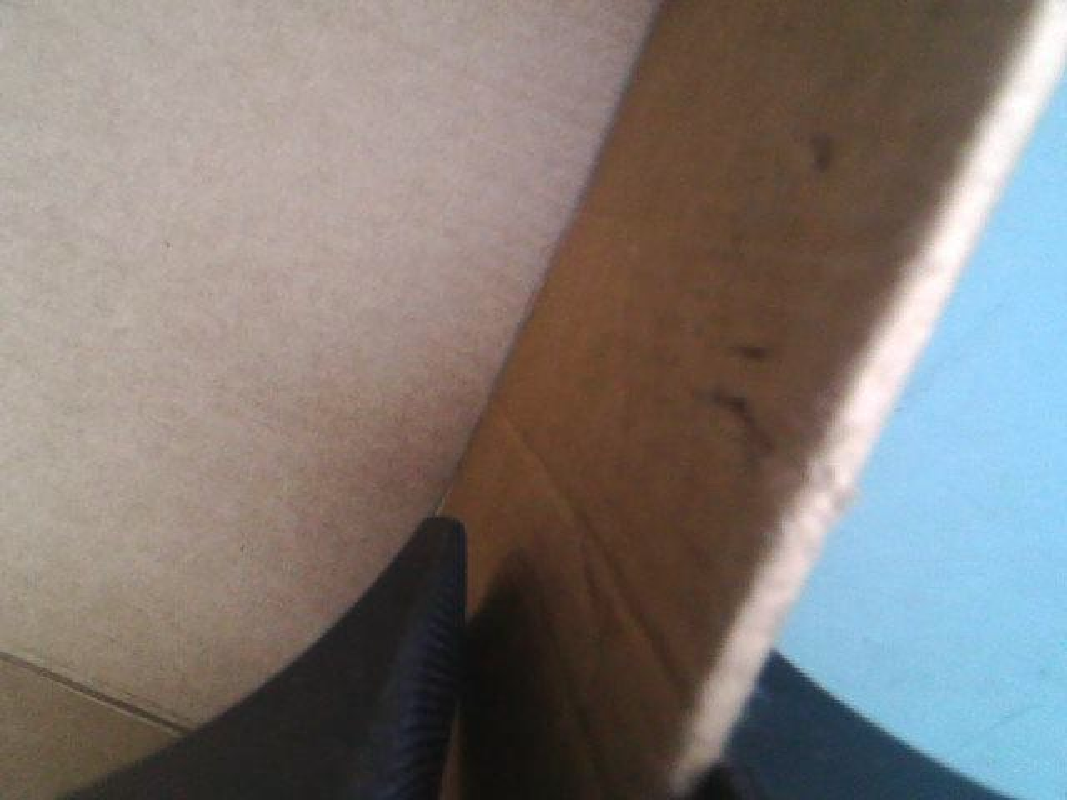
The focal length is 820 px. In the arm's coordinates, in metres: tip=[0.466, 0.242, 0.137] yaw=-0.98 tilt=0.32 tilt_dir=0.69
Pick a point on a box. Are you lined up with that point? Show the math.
Box: pixel (601, 602)
Spot straight below the gripper: (541, 577)
Gap right in the image ≈ 0.006 m
Gap up in the image ≈ 0.009 m, ignoring height (the point only appears below the landing spot because of the viewpoint)
Image right, in the arm's axes = (cos(yaw), sin(yaw)) = (cos(-0.98), sin(-0.98)) = (0.557, -0.830)
Image up, in the arm's axes = (-sin(yaw), cos(yaw)) = (0.830, 0.557)
Move = gap right × image right + gap up × image up = 0.006 × (0.557, -0.830) + 0.009 × (0.830, 0.557) = (0.011, 0.000) m
New position = tip + move = (0.466, 0.242) + (0.011, 0.000) = (0.477, 0.242) m
Distance to move = √(0.011² + 0.000²) = 0.011 m
Lined up (within 0.02 m)? 0.011 < 0.02, so yes
